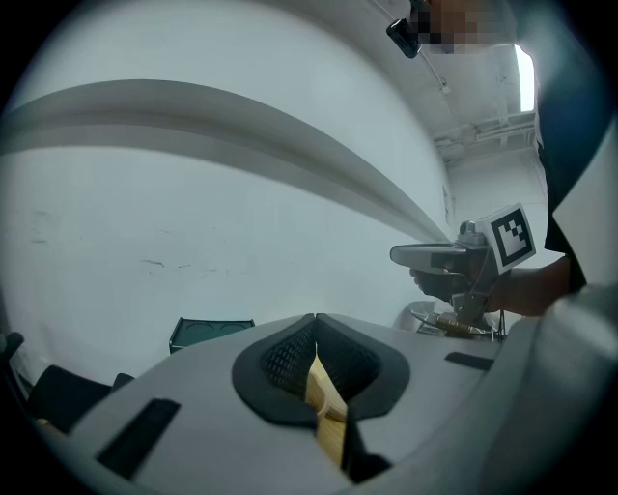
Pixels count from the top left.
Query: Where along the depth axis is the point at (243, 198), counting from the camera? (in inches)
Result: I'd say 18.0 inches.
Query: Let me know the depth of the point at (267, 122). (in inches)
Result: Estimated at 15.7 inches.
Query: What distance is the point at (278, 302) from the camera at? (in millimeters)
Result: 534 millimeters from the camera.
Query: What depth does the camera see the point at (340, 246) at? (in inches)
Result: Around 28.1 inches.
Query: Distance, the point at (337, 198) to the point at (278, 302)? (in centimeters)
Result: Just about 54.5 centimeters.
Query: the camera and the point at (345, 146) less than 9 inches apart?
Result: no
